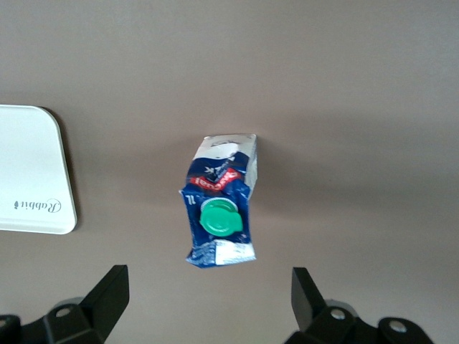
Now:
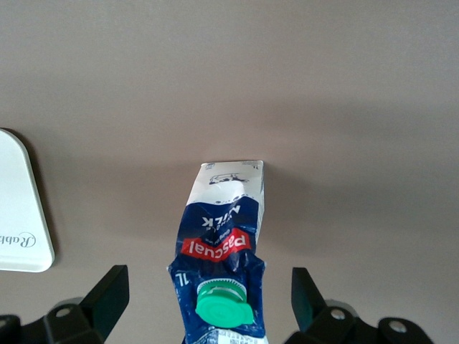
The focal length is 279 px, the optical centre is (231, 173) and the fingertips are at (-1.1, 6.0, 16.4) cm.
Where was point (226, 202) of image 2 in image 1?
[224, 157]
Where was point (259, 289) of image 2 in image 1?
[246, 205]
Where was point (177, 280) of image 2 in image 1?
[187, 200]
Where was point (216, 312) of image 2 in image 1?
[215, 222]
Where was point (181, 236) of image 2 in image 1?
[189, 175]
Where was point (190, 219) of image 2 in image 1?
[196, 167]
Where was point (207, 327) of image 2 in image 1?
[208, 237]
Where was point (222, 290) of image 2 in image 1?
[220, 205]
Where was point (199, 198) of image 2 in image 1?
[202, 155]
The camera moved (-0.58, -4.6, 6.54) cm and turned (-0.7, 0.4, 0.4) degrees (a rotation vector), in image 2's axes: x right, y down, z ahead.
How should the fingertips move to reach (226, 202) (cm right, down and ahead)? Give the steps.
In image 1: (224, 157)
Lens distortion: small
Corrected for the turn = (224, 157) rotated by (0.7, -0.4, -0.4) degrees = (222, 154)
Shift in y = 154 - 202 = -48 px
Pixels from centre = 154 - 173 = -19 px
Depth = (focal length * move down - pixels from centre * move ahead) / shift = (279 * (-4.6) - (-19) * 6.54) / (-48) = (-1283.4 - (-124.26)) / (-48) = -1159.14 / (-48) = 24.1 cm
Right of the camera = (x - centre x) * depth / focal length = (226 - 231) * 24.1 / 279 = -0.4 cm
Down from the camera = (y - centre y) * depth / focal length = (202 - 173) * 24.1 / 279 = 2.5 cm
Offset = (right, down, depth) - fingertips = (-0.4, 2.5, 24.1) - (-1.1, 6.0, 16.4) = (0.7, -3.5, 7.7) cm
Is that point where the fingertips would close? no
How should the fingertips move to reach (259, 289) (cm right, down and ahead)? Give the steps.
In image 1: (246, 205)
Lens distortion: small
Corrected for the turn = (246, 205) rotated by (0.7, -0.4, -0.4) degrees = (244, 201)
Shift in y = 201 - 289 = -88 px
Pixels from centre = 201 - 173 = 28 px
Depth = (focal length * move down - pixels from centre * move ahead) / shift = (279 * (-4.6) - 28 * 6.54) / (-88) = (-1283.4 - 183.12) / (-88) = -1466.52 / (-88) = 16.7 cm
Right of the camera = (x - centre x) * depth / focal length = (259 - 231) * 16.7 / 279 = 1.7 cm
Down from the camera = (y - centre y) * depth / focal length = (289 - 173) * 16.7 / 279 = 6.9 cm
Offset = (right, down, depth) - fingertips = (1.7, 6.9, 16.7) - (-1.1, 6.0, 16.4) = (2.8, 0.9, 0.3) cm
Is that point where the fingertips would close? maybe
